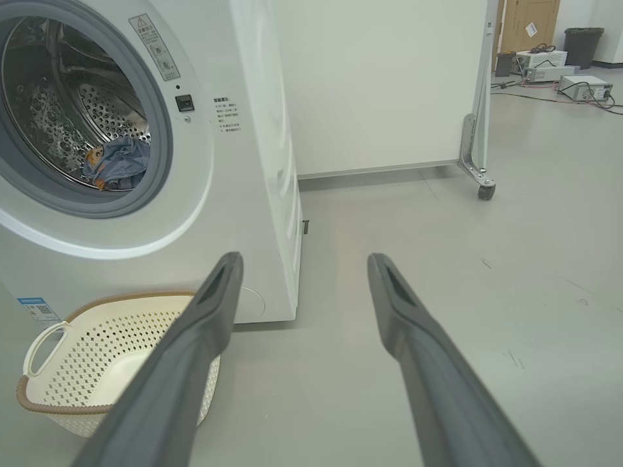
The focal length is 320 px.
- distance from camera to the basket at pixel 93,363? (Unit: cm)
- 56.3 cm
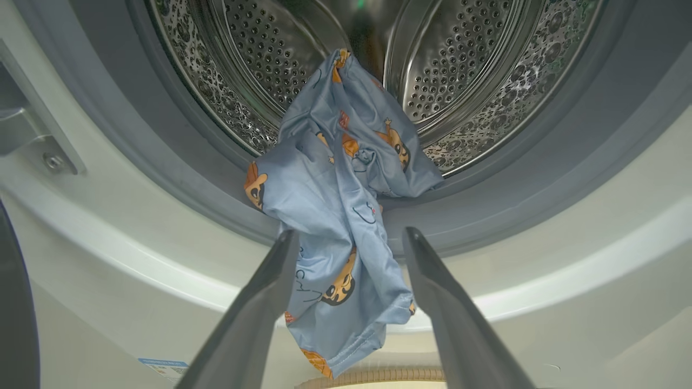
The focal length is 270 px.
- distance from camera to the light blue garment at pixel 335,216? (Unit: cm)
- 17.8 cm
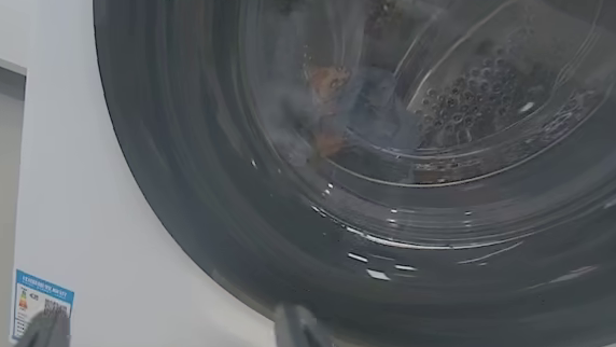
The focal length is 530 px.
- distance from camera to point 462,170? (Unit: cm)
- 42.5 cm
